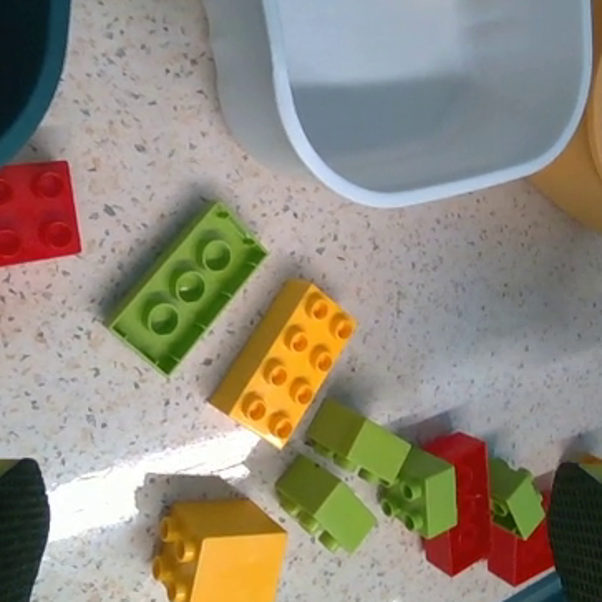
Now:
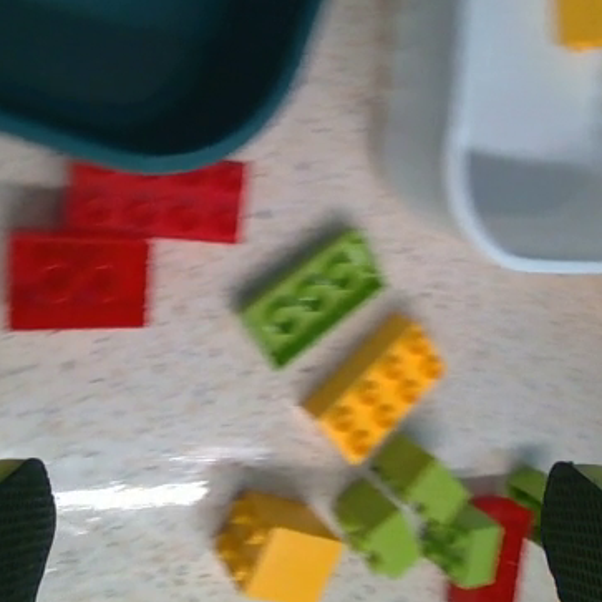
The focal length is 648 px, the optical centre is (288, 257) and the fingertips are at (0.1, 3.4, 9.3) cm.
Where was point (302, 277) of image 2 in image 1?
[170, 268]
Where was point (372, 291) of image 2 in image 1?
[257, 261]
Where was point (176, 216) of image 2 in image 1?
out of view
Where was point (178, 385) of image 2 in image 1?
[63, 417]
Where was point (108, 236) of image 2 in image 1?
out of view
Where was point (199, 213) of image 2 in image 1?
[20, 230]
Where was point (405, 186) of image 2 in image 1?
[257, 144]
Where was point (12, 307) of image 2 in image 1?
out of view
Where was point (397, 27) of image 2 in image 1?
out of view
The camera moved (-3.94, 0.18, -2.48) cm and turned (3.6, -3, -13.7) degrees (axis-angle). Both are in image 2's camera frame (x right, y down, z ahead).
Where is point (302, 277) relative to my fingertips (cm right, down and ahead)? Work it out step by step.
In image 1: (170, 268)
Lens distortion: small
With the camera's turn undone = (170, 268) rotated by (-3.6, 3, 13.7) degrees = (200, 284)
Shift in x = 200 - 302 = -102 px
Pixels from centre = 200 - 288 = -88 px
Depth = (focal length * move right - pixels from centre * move ahead) / shift = (648 * (-3.94) - (-88) * (-2.48)) / (-102) = (-2553.12 - 218.24) / (-102) = -2771.36 / (-102) = 27.2 cm
Right of the camera = (x - centre x) * depth / focal length = (302 - 288) * 27.2 / 648 = 0.6 cm
Down from the camera = (y - centre y) * depth / focal length = (277 - 257) * 27.2 / 648 = 0.8 cm
Offset = (right, down, depth) - fingertips = (0.6, 0.8, 27.2) - (0.1, 3.4, 9.3) = (0.5, -2.6, 17.9) cm
Would closing now pinch that exact spot? no
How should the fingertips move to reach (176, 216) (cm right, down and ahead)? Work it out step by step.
In image 1: out of view, so can't triangulate
Depth: about 22.9 cm
Right of the camera = (x - centre x) * depth / focal length = (176 - 288) * 22.9 / 648 = -4.0 cm
Down from the camera = (y - centre y) * depth / focal length = (216 - 257) * 22.9 / 648 = -1.4 cm
Offset = (right, down, depth) - fingertips = (-4.0, -1.4, 22.9) - (0.1, 3.4, 9.3) = (-4.1, -4.8, 13.6) cm
Would closing now pinch that exact spot? no
